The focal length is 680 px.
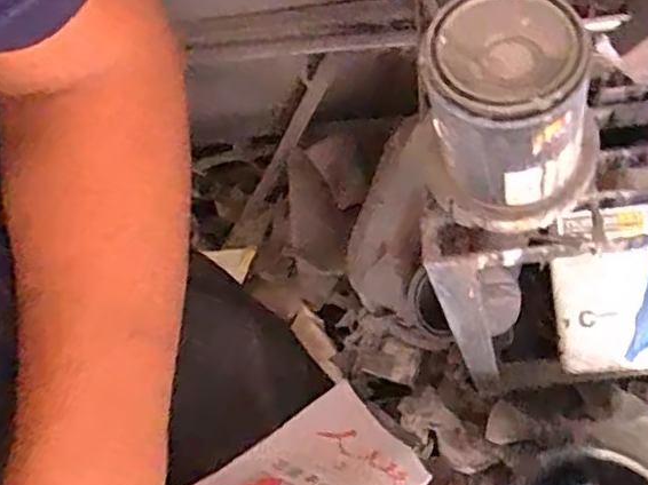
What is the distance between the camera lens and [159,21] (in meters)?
0.368

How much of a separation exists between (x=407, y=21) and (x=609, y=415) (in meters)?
0.680

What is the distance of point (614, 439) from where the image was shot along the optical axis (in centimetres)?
98.4

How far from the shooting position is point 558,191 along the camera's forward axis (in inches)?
19.21

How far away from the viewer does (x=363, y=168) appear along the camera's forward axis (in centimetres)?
113.3

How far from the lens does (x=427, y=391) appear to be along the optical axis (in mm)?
1199

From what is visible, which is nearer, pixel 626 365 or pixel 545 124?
pixel 545 124

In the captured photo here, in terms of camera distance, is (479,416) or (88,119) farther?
(479,416)

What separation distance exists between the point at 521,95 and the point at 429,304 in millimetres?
624

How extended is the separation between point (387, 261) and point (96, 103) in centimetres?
70.0

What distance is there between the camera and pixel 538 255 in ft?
1.741

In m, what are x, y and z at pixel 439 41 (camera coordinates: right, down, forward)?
(0.072, -0.128, 0.418)

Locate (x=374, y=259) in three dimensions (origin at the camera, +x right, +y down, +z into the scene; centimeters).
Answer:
(7.9, 2.2, 102.5)

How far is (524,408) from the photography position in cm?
110.9

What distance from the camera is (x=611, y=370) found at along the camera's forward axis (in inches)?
38.87

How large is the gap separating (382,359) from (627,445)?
1.397ft

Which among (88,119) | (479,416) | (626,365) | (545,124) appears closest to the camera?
(88,119)

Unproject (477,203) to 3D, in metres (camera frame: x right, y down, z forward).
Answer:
(0.117, -0.030, 0.509)

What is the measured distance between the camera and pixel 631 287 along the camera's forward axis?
95.5 centimetres

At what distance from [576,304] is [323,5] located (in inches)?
22.56

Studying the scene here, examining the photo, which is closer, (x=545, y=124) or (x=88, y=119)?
(x=88, y=119)

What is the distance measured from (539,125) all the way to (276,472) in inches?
15.09

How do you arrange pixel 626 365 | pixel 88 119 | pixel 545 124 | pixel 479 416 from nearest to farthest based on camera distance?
1. pixel 88 119
2. pixel 545 124
3. pixel 626 365
4. pixel 479 416
